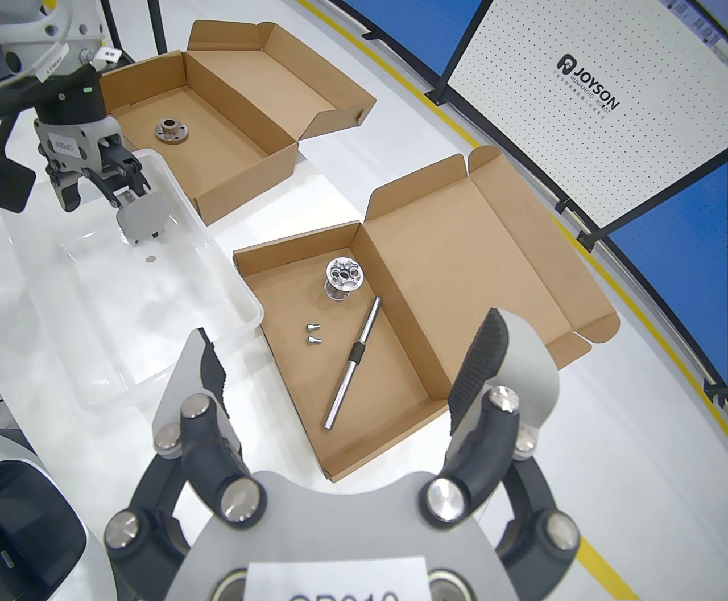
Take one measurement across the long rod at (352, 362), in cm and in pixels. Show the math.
Real size ≈ 21.1 cm
Endpoints: (328, 429), (377, 296)
Size in the image = √((377 − 328)² + (429 − 296)²) = 142 px
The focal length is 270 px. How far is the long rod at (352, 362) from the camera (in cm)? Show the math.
Depth = focal length × real size / size in the image = 270 × 21.1 / 142 = 40.1 cm
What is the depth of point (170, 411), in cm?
8.0
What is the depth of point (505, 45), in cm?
138.1
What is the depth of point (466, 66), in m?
1.569
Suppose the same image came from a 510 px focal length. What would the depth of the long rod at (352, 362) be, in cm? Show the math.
Depth = focal length × real size / size in the image = 510 × 21.1 / 142 = 75.8 cm
